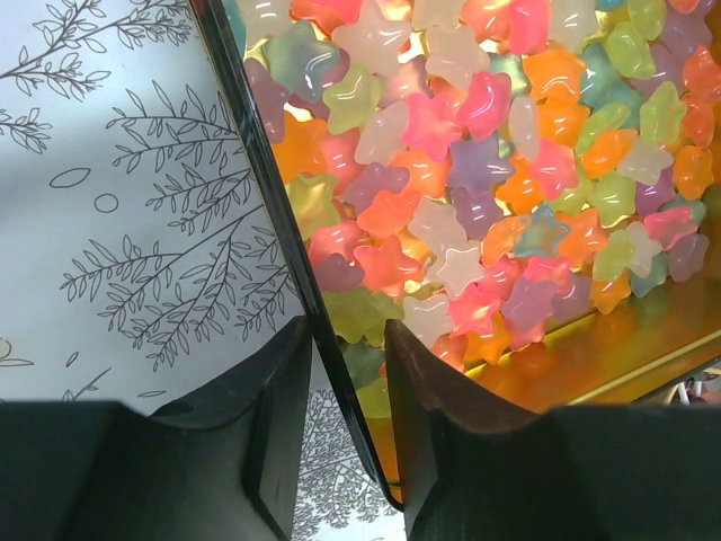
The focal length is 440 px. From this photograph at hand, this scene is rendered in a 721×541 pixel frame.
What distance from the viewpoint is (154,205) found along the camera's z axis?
13.2 centimetres

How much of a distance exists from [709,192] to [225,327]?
0.637 feet

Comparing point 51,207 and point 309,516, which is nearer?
point 51,207

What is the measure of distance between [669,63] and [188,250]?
0.587 feet

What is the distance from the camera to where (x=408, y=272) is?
0.484 ft

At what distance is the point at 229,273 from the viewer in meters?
0.144

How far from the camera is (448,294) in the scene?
15.4 centimetres

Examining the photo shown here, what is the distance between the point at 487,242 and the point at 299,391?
0.279ft

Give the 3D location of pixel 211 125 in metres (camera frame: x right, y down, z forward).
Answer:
(-0.042, -0.044, 0.131)

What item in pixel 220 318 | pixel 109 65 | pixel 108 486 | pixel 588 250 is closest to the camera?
pixel 108 486

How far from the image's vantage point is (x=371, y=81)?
12.9 cm

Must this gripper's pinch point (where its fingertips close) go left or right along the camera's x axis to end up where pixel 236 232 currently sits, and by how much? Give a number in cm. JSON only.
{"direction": "left", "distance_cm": 3.6}

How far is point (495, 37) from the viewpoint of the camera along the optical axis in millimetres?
137

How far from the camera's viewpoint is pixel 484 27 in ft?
0.443

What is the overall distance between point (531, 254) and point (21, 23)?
6.60 inches

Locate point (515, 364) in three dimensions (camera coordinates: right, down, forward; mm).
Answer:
(62, 34, 165)

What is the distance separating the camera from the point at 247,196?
139 mm

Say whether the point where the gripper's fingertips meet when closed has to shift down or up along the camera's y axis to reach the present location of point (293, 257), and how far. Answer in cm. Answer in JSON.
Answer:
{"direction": "up", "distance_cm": 2.3}

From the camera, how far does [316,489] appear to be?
17.5 centimetres

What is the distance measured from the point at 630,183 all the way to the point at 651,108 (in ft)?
0.088

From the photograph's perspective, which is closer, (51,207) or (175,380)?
(51,207)

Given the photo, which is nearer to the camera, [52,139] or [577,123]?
[52,139]

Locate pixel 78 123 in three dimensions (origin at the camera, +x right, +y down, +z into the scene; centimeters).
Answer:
(-7.6, -4.2, 12.2)

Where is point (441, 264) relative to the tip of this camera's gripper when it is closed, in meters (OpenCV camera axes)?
(0.032, -0.021, 0.001)

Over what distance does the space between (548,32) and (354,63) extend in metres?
0.066

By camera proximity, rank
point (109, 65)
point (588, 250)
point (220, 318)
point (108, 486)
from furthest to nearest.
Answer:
point (588, 250), point (220, 318), point (109, 65), point (108, 486)

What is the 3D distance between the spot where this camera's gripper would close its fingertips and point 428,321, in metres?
0.029
